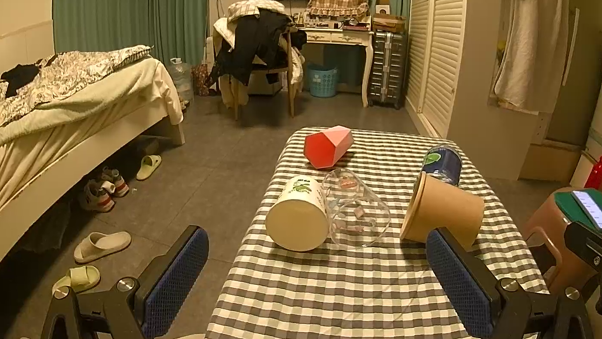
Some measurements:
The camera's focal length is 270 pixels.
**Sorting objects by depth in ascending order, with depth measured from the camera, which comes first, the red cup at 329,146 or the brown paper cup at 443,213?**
the brown paper cup

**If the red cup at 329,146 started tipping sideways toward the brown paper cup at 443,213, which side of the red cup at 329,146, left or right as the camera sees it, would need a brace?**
right

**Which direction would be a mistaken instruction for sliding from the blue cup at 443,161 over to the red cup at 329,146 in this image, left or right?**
right

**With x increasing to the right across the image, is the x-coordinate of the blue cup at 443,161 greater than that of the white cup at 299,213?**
yes

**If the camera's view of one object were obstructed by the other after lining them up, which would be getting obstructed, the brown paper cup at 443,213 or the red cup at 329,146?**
the red cup

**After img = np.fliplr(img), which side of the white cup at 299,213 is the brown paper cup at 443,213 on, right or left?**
left

